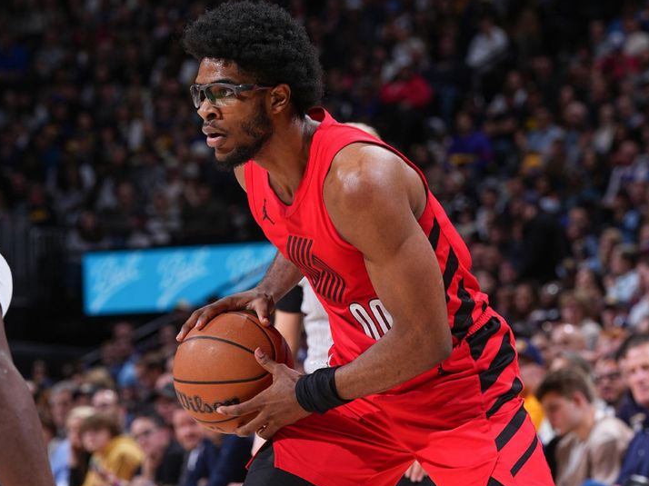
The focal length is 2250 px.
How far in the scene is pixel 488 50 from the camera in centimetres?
2880

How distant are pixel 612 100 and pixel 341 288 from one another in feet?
60.1

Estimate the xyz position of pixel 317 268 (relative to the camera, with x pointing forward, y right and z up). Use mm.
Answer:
(6463, -20, -73)

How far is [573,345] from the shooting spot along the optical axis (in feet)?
48.7

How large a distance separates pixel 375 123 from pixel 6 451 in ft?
74.7

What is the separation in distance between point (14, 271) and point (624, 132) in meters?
9.45

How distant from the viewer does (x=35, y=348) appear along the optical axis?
27603 millimetres

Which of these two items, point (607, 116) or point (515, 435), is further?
point (607, 116)

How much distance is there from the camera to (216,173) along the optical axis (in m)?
28.4

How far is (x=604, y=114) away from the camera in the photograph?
23.6 metres

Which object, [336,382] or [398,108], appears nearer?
[336,382]

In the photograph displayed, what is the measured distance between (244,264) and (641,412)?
14.3 metres

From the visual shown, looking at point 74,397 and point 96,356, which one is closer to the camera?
point 74,397

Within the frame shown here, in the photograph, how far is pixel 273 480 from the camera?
646cm

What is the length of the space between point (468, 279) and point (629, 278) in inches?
476

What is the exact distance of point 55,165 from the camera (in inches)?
1277

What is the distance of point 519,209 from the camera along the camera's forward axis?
22462mm

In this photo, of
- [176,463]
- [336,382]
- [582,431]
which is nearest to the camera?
[336,382]

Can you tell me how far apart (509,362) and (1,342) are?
272 cm

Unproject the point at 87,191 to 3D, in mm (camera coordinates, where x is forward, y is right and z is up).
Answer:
(31278, -3296, 721)

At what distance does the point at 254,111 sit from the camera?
20.8 ft

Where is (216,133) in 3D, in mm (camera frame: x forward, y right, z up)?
(6401, -307, 311)

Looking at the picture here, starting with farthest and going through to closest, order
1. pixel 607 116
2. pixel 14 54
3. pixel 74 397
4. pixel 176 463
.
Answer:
1. pixel 14 54
2. pixel 607 116
3. pixel 74 397
4. pixel 176 463
